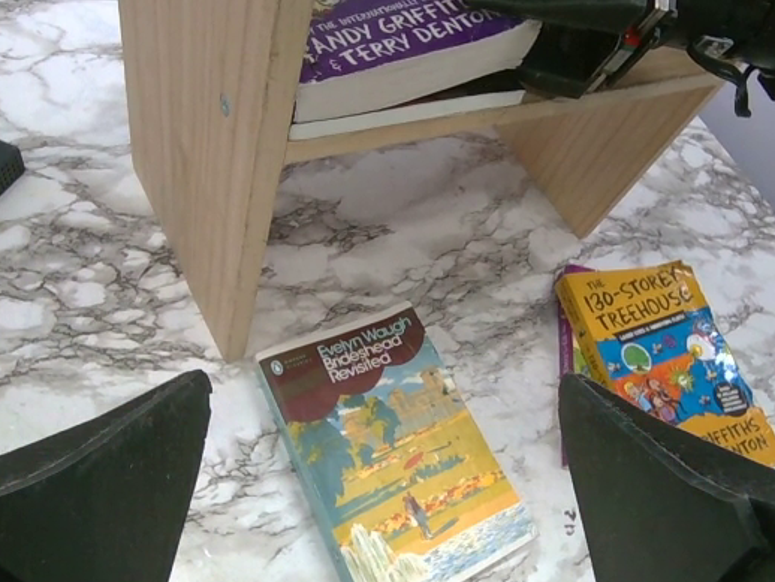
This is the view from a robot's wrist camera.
Does the yellow book at pixel (653,343) appear on the left or right relative to the tool tip? -> right
Along the approach direction, how far is the purple book at pixel (391,6) past the fingertips? Roughly is fine. -> 21 centimetres
If we only count the gripper's forward direction, how far is the yellow book at pixel (653,343) from the fingertips? Roughly is fine. -> 22 centimetres
